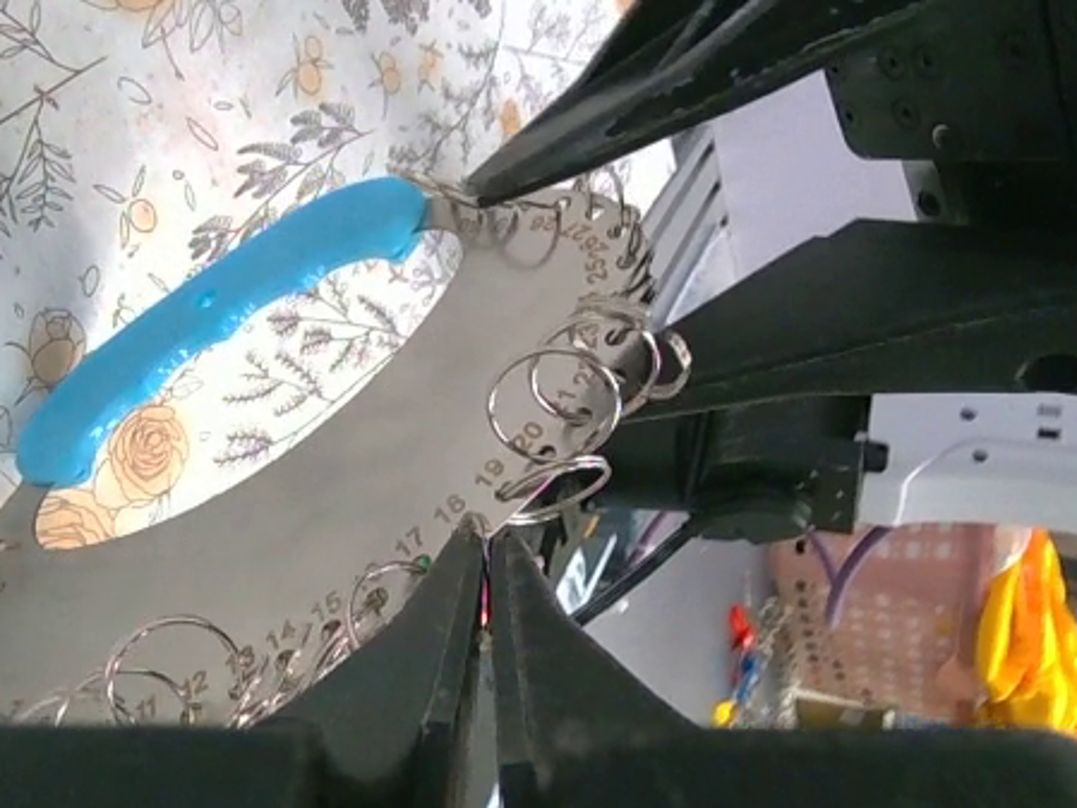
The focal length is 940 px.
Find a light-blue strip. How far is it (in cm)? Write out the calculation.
Position in the image: (214, 315)
Endpoints: (18, 461), (419, 185)
Apparent size = √((419 - 18)² + (461 - 185)²) = 487 px
Physical size ≈ 11.5 cm
Distance = focal length × physical size / apparent size = 940 × 11.5 / 487 = 22.2 cm
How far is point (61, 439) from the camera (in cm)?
21.8
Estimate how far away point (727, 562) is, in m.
0.739
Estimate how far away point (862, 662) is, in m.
0.874
